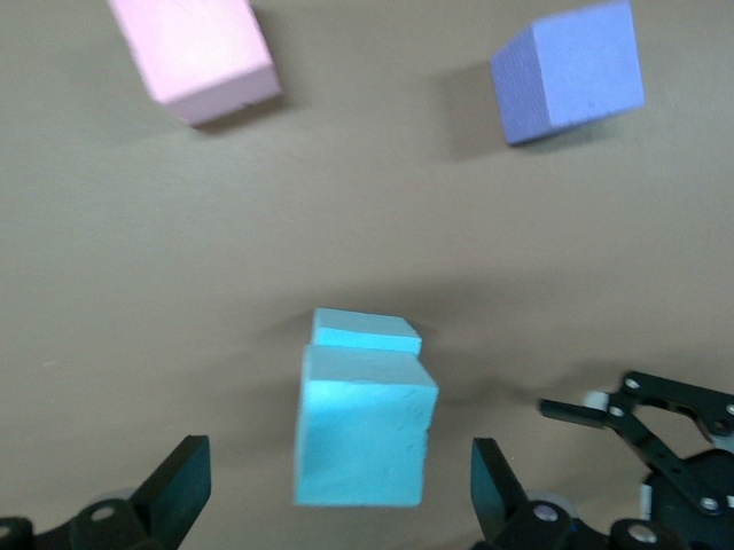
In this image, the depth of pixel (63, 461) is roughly 29.9 cm.
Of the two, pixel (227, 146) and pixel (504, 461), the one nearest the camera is pixel (504, 461).
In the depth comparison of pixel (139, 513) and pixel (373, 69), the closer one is pixel (139, 513).
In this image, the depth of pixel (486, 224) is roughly 31.4 cm.
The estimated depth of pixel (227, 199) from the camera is 28.9 cm.
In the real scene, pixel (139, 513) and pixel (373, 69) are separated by 27.3 cm, point to point.
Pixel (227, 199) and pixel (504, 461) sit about 23.2 cm from each other.
